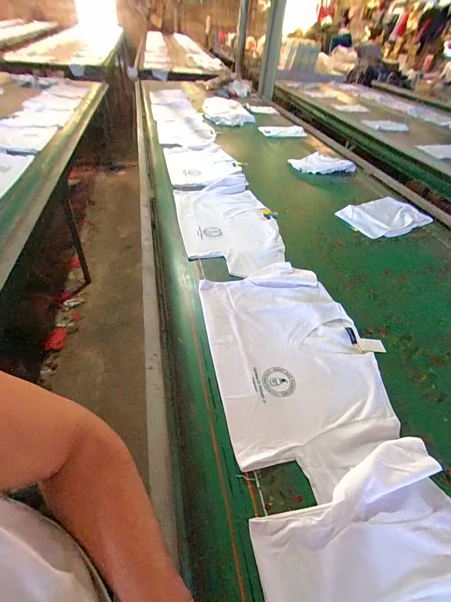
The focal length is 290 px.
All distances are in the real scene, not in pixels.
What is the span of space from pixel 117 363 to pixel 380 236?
60.57 inches

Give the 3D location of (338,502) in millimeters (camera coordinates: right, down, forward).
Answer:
(188, 336, 484)

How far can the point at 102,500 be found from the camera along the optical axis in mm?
319

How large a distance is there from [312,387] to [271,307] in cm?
24.5

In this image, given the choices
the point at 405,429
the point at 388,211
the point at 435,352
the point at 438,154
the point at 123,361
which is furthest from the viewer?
the point at 438,154

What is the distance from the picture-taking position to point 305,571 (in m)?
0.43

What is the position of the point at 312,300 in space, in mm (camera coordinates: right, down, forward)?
(252, -1, 838)

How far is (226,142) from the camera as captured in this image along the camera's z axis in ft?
6.02

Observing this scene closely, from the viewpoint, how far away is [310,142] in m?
1.96

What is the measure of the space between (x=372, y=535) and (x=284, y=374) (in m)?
0.31

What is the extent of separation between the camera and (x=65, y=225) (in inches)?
84.69

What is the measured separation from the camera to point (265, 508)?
0.49 m

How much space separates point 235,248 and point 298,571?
83.9cm

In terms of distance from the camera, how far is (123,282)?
2.15m

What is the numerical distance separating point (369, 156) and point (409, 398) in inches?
88.64

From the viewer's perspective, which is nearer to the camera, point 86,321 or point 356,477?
point 356,477

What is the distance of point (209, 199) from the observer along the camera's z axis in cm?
129.1

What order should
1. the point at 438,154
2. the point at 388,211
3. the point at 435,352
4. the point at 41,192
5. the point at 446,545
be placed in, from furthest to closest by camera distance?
1. the point at 438,154
2. the point at 41,192
3. the point at 388,211
4. the point at 435,352
5. the point at 446,545

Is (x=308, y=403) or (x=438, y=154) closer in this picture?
(x=308, y=403)

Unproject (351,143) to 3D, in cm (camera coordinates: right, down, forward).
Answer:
(101.6, -126.8, 234.0)

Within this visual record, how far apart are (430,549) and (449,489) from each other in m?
0.13

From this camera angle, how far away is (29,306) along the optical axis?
1.96 meters

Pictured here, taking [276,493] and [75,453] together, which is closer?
[75,453]
